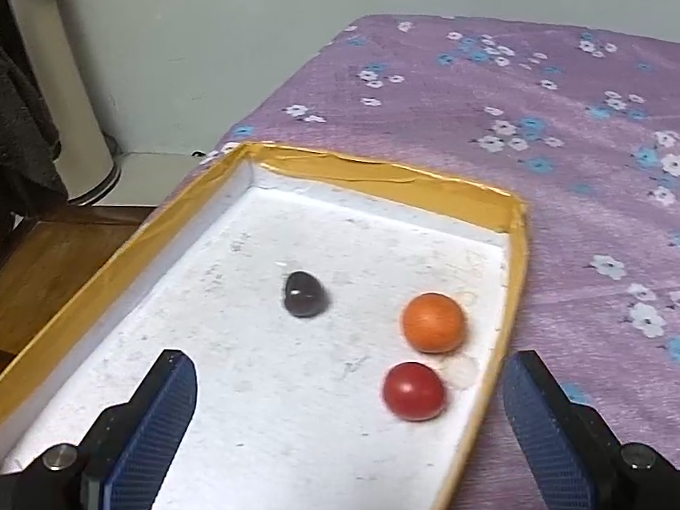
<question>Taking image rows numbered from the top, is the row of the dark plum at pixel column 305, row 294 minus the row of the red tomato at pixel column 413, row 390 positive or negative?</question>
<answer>negative</answer>
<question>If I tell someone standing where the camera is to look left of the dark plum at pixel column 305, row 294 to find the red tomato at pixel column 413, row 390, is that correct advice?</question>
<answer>no</answer>
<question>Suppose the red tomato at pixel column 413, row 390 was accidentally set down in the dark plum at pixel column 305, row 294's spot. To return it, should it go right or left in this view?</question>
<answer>right</answer>
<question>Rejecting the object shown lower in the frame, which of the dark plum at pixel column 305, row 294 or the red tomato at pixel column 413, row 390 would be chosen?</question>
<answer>the dark plum</answer>
